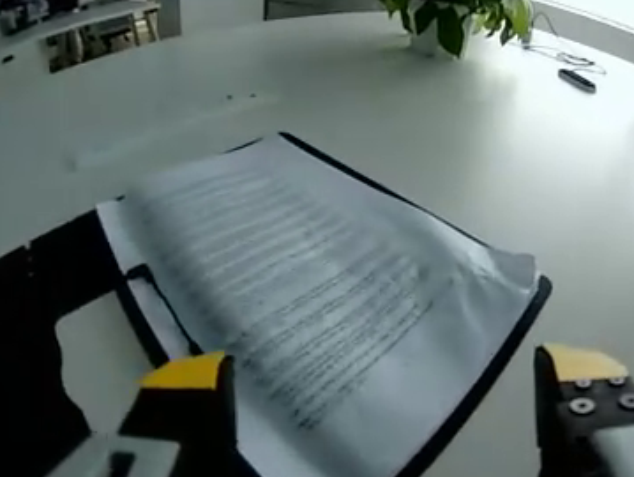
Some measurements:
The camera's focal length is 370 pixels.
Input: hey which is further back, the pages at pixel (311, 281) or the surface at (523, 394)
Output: The pages at pixel (311, 281) is further.
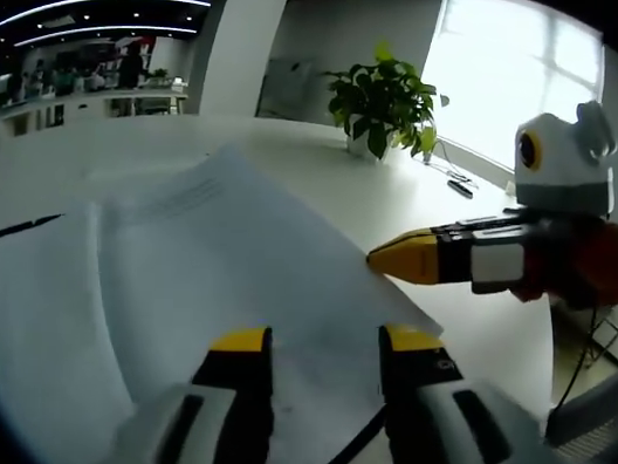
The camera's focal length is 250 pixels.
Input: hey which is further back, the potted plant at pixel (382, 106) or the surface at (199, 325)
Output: The potted plant at pixel (382, 106) is further.
